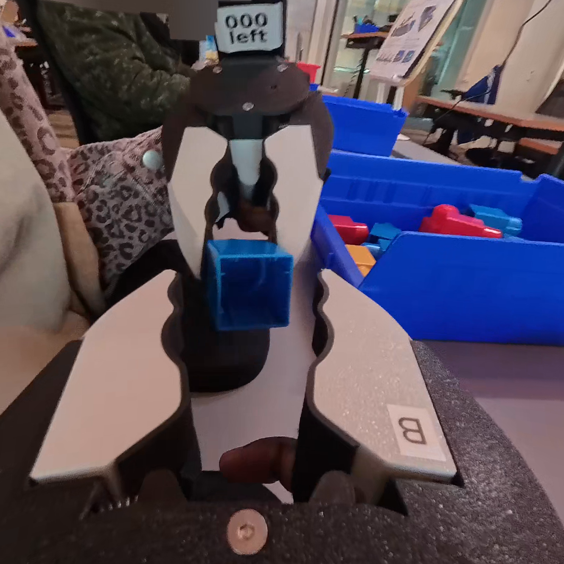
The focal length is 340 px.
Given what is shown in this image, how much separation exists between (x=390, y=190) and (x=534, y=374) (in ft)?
0.80

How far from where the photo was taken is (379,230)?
16.20 inches

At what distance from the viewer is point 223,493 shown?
0.519 ft

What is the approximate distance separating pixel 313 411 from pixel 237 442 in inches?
5.61

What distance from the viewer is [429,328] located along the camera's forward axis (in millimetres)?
301

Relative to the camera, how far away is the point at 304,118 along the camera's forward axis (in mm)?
203

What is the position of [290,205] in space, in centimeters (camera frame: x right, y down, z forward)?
(0.4, -3.8, 17.2)

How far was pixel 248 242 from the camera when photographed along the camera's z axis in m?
0.16

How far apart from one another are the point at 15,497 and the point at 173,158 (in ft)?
0.55

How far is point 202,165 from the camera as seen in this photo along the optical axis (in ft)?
0.59

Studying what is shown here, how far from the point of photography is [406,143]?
3.700ft

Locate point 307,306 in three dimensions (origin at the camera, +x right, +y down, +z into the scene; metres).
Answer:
(0.022, 0.023, 0.320)

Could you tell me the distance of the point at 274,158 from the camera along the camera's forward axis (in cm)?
18.6

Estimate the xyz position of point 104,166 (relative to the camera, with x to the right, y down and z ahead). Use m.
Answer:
(-0.142, -0.092, 0.264)

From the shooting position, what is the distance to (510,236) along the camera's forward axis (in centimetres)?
41.0
